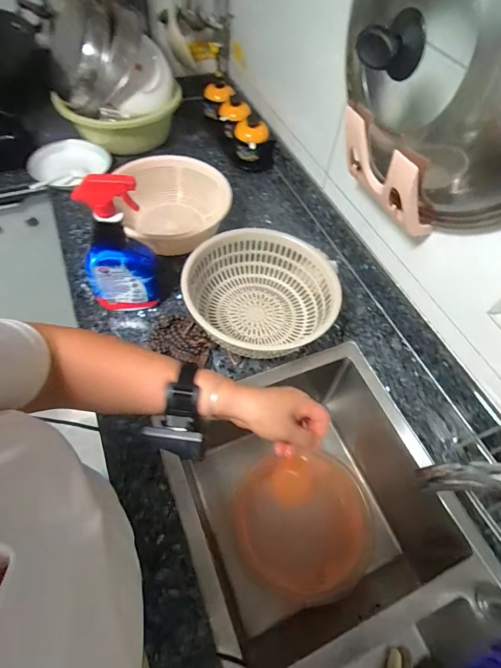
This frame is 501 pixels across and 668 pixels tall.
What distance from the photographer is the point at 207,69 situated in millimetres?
1168

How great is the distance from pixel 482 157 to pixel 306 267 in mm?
353

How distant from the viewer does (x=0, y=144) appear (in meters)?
1.035

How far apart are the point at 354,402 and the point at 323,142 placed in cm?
125.3

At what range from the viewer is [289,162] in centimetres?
98.1

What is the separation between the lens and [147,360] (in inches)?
15.57

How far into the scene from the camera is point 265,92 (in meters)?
1.400

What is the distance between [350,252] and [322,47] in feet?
2.684

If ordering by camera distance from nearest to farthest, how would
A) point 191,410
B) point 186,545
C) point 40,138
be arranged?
1. point 191,410
2. point 186,545
3. point 40,138

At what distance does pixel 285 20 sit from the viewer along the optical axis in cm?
108.3

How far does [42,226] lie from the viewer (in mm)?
1064

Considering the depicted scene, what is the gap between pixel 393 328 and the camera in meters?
0.758

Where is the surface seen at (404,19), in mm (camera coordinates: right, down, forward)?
(173, -354, 413)

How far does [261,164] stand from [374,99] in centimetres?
50.3

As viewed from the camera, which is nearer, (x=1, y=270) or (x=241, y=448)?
(x=241, y=448)

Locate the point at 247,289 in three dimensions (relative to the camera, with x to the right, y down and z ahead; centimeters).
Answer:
(-0.6, -9.4, 77.8)

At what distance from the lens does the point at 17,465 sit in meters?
0.263

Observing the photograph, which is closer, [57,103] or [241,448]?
[241,448]

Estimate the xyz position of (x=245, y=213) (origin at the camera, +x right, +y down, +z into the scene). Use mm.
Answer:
(-13, -296, 898)

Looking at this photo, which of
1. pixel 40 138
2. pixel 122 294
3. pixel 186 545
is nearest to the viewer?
pixel 186 545

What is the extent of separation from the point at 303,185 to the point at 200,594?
2.888ft

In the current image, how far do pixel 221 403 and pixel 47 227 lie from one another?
37.62 inches

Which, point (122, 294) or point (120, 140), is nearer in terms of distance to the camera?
point (122, 294)
